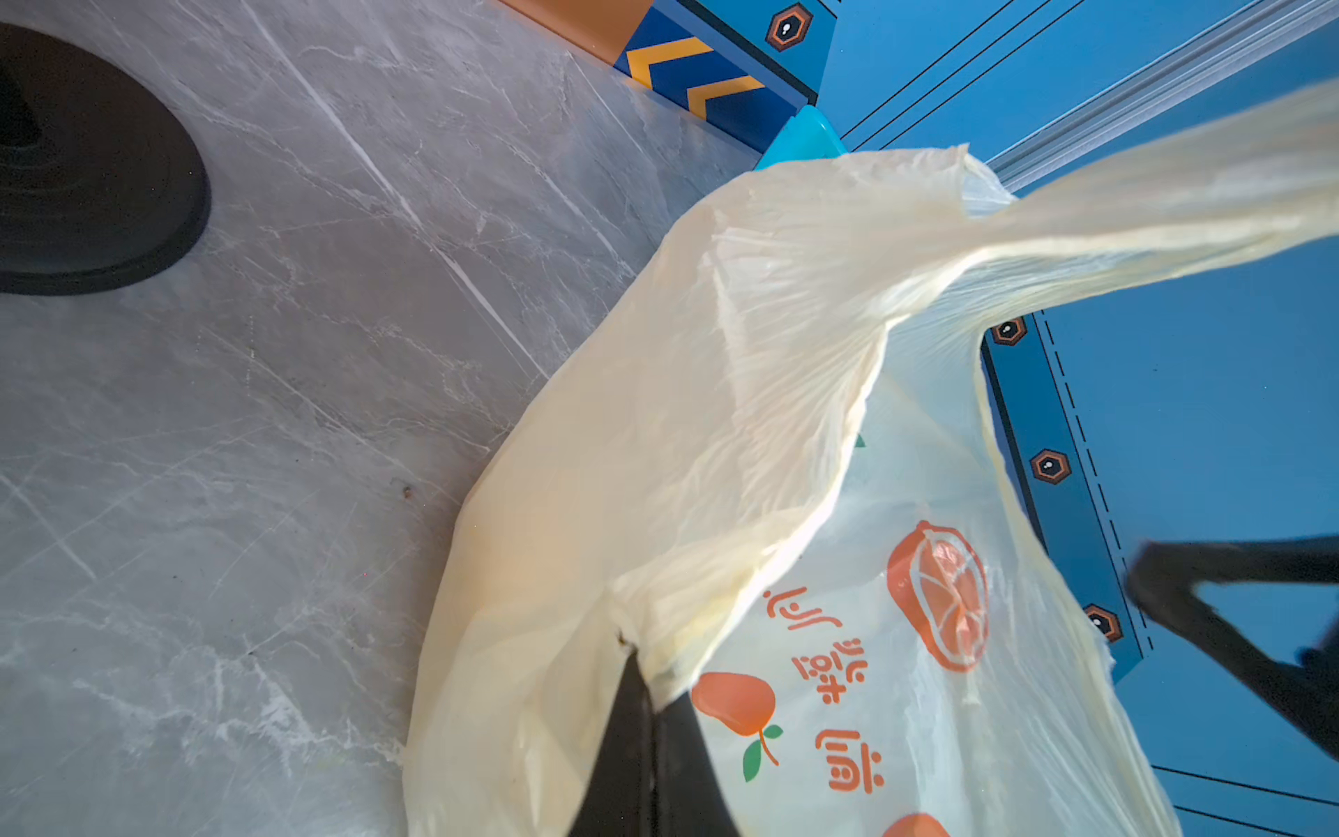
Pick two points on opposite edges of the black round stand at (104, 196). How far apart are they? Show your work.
Physical span: about 10.6 cm
Edges: (104, 61), (104, 289)
Span in pixels = 289 - 61 = 228 px
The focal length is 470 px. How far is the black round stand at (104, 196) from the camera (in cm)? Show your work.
Depth = focal length * physical span / span in pixels = 470 * 10.6 / 228 = 21.9 cm
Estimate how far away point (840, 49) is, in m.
0.515
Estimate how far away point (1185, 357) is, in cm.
57.5
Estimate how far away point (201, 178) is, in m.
0.237
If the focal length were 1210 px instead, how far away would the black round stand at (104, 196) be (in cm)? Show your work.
Depth = focal length * physical span / span in pixels = 1210 * 10.6 / 228 = 56.3 cm
